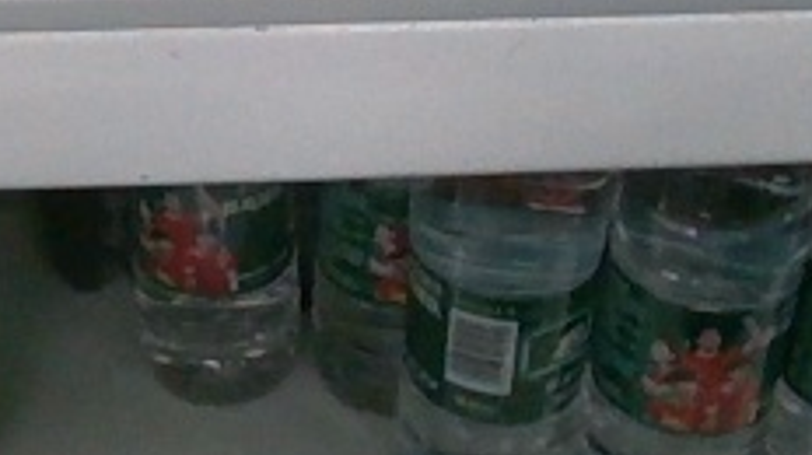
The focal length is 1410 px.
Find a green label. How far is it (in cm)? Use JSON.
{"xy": [498, 362], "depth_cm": 45.4}
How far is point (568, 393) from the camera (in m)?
0.471
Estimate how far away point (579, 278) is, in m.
0.445
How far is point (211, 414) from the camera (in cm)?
55.5
